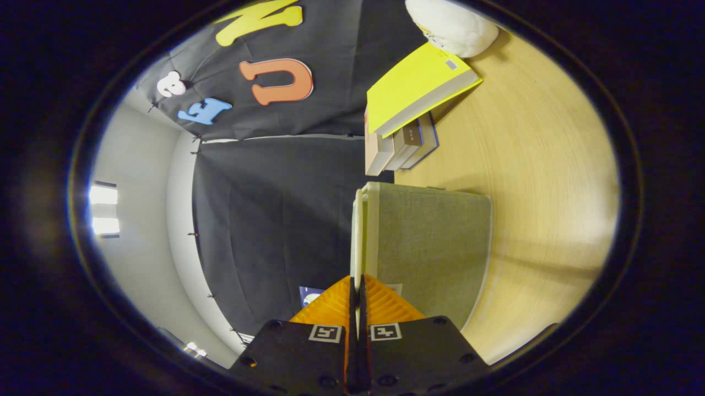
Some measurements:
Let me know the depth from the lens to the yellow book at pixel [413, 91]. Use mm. 246 mm
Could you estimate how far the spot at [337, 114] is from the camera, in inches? 29 in
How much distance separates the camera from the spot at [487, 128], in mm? 196 mm
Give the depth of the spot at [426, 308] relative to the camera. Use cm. 15 cm
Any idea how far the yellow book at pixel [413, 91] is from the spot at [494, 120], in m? 0.16 m
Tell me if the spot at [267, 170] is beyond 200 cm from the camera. no
